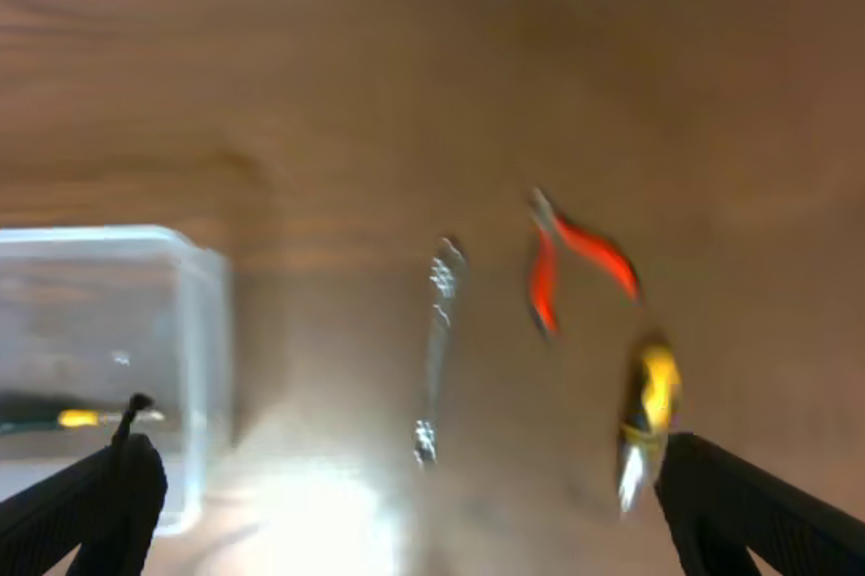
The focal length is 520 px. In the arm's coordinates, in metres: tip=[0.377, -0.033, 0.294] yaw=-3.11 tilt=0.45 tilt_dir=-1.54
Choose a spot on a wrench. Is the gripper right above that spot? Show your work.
Wrench: pixel (449, 266)
Spot straight below the gripper: (409, 339)
Offset right in the image: about 0.031 m
Offset up in the image: about 0.057 m
Image right, in the arm's axes = (cos(yaw), sin(yaw)) = (cos(-3.11), sin(-3.11)) = (-1.000, -0.032)
Image up, in the arm's axes = (-sin(yaw), cos(yaw)) = (0.032, -1.000)
Move = offset right * image right + offset up * image up = 0.031 * (-1.000, -0.032) + 0.057 * (0.032, -1.000) = (-0.029, -0.058) m
Target = tip + move = (0.377, -0.033) + (-0.029, -0.058) = (0.348, -0.091) m
Distance to move = sqrt((-0.029)^2 + (-0.058)^2) = 0.065 m
Lined up (within 0.02 m)? 0.065 >= 0.02, so no
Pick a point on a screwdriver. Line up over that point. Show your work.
Screwdriver: pixel (12, 413)
Spot straight below the gripper: (409, 339)
Offset right in the image: about -0.313 m
Offset up in the image: about -0.061 m
Image right, in the arm's axes = (cos(yaw), sin(yaw)) = (cos(-3.11), sin(-3.11)) = (-1.000, -0.032)
Image up, in the arm's axes = (-sin(yaw), cos(yaw)) = (0.032, -1.000)
Move = offset right * image right + offset up * image up = -0.313 * (-1.000, -0.032) + (-0.061) * (0.032, -1.000) = (0.311, 0.071) m
Target = tip + move = (0.377, -0.033) + (0.311, 0.071) = (0.688, 0.038) m
Distance to move = sqrt(0.311^2 + 0.071^2) = 0.319 m
Lined up to begin with (within 0.02 m)? 0.319 >= 0.02, so no
